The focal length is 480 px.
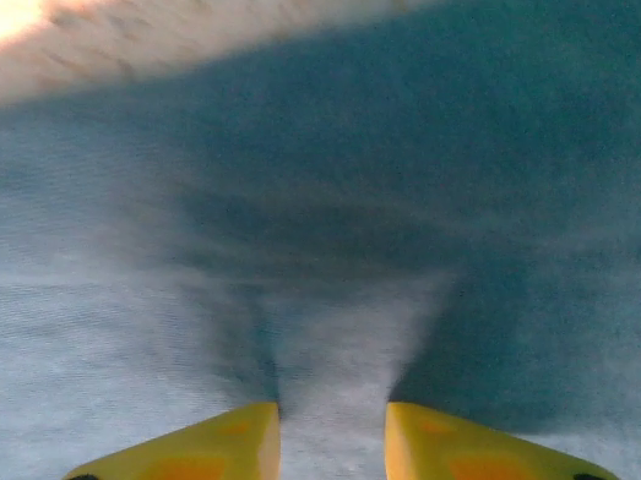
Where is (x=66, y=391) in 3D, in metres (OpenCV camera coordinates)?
(-0.058, 0.034, 0.108)

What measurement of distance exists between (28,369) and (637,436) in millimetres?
128

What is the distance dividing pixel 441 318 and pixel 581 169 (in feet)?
0.109

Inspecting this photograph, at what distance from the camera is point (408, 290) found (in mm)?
83

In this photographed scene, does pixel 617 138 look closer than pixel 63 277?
Yes

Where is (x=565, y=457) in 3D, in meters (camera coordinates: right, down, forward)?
(0.035, 0.031, 0.066)

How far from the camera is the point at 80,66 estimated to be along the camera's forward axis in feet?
0.235

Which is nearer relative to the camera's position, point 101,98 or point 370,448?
point 101,98

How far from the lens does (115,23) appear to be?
6.8cm

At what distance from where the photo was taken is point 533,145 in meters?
0.068

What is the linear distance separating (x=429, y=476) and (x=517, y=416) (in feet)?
0.131

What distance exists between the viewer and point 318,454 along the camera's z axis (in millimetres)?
107

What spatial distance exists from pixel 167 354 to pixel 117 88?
2.09 inches

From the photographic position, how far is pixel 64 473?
12.5 cm

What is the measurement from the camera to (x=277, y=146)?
73 millimetres

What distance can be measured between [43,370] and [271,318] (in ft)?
0.186

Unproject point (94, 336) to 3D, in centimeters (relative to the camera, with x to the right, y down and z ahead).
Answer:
(-4.6, 2.0, 9.8)

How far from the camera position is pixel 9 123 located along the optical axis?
0.255 feet

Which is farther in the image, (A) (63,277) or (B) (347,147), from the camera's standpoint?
(A) (63,277)

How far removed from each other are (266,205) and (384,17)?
0.033m

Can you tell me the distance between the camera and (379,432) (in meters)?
0.101
